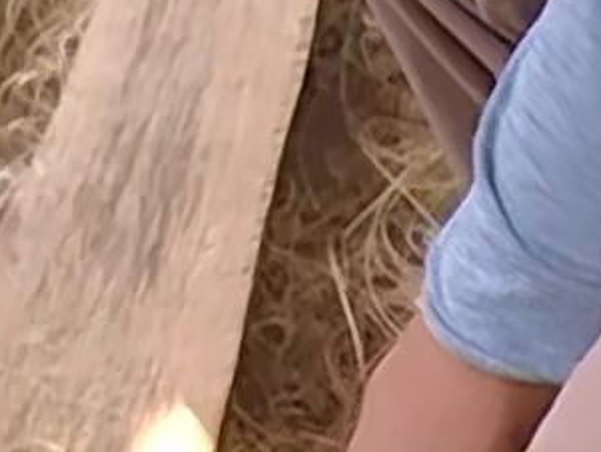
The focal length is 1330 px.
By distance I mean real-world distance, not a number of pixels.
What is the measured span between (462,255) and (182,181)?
376mm

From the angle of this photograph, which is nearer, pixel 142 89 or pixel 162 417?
pixel 162 417

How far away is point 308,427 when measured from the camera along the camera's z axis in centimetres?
67.3

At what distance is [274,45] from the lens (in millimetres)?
733

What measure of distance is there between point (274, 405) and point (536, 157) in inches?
16.75

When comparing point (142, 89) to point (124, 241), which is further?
point (142, 89)

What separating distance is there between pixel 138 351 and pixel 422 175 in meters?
0.239

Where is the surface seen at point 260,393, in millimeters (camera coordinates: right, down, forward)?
(-21, 87, 694)

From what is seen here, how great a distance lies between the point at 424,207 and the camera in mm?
761

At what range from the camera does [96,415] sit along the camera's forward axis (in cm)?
56.5

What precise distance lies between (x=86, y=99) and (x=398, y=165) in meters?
0.184

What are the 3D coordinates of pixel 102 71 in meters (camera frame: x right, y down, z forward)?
(-0.108, -0.085, 0.727)

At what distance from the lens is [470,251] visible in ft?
0.963

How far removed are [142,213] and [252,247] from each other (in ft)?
0.185

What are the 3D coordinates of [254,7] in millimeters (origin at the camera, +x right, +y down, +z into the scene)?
(-27, -124, 763)

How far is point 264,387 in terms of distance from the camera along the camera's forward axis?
0.696 meters

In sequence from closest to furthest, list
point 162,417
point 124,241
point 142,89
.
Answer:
point 162,417
point 124,241
point 142,89

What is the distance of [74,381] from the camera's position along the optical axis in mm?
577

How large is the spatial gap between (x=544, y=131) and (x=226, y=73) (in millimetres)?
447

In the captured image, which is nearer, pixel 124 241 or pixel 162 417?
pixel 162 417

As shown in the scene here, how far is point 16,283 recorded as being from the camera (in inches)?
24.14

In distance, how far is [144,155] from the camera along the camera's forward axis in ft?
2.201

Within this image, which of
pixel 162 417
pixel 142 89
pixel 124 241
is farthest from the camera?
pixel 142 89
